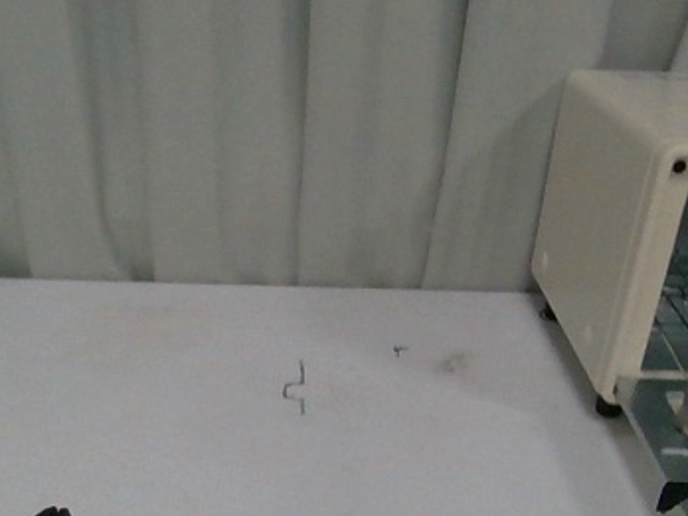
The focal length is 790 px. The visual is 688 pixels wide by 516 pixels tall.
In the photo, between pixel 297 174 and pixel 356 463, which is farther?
pixel 297 174

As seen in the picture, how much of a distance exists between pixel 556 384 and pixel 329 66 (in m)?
0.292

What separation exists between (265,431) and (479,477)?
0.475 feet

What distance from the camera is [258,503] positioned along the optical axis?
462 millimetres

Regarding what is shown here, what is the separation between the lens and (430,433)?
0.533 m

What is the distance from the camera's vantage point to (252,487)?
47.5 cm

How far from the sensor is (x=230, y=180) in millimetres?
647

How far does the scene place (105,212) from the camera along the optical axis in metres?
0.659

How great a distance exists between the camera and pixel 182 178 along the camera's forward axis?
2.116 ft

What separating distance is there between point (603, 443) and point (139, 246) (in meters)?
0.403

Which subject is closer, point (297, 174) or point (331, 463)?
point (331, 463)

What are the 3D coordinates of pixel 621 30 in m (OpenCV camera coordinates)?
(0.205, -0.166, 0.612)

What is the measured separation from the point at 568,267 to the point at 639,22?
0.187 metres

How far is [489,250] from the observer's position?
2.230ft

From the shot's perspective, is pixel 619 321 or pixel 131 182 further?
pixel 131 182

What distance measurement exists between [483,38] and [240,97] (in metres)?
0.185

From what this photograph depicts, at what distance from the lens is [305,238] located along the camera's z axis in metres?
0.673

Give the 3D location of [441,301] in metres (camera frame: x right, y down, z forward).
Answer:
(0.087, 0.040, 0.710)

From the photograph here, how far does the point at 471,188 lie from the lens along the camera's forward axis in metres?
0.651

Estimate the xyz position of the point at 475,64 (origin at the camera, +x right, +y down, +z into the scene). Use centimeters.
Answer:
(9.6, -14.1, 60.5)

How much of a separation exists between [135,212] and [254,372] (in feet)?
0.584
